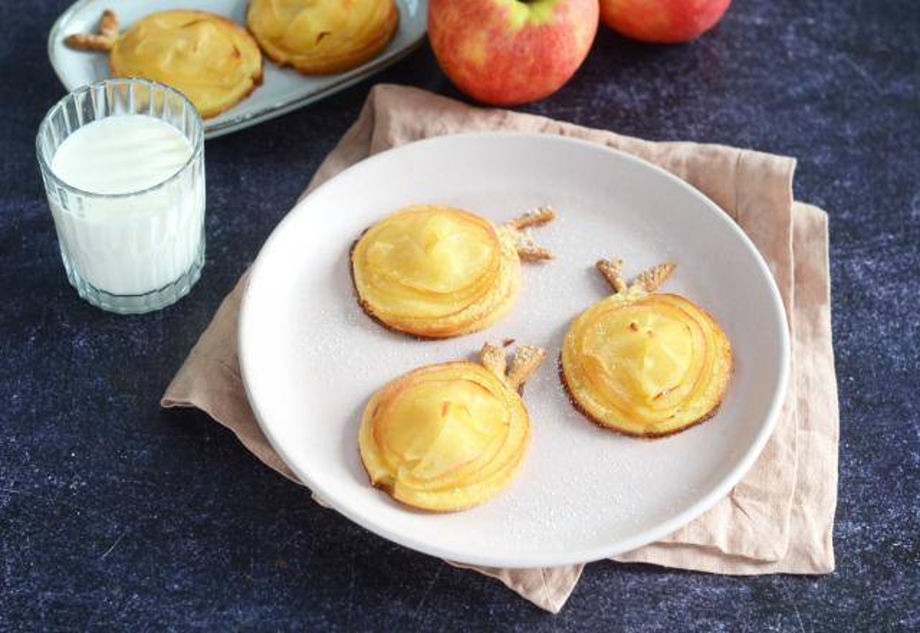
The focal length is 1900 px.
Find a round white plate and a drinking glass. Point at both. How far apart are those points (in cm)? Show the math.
Round white plate: pixel (567, 449), depth ≈ 83.2 cm
Drinking glass: pixel (128, 223), depth ≈ 85.7 cm
Offset in the image plane ≈ 22.0 cm
Depth offset = 85.7 - 83.2 = 2.5 cm
Distance = sqrt(offset in the image plane^2 + depth offset^2) = sqrt(22.0^2 + 2.5^2) = 22.1 cm
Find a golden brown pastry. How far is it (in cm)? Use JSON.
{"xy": [442, 269], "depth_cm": 86.3}
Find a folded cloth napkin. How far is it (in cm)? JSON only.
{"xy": [795, 263], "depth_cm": 93.6}
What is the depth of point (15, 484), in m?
0.836
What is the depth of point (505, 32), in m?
0.945
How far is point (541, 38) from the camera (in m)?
0.949
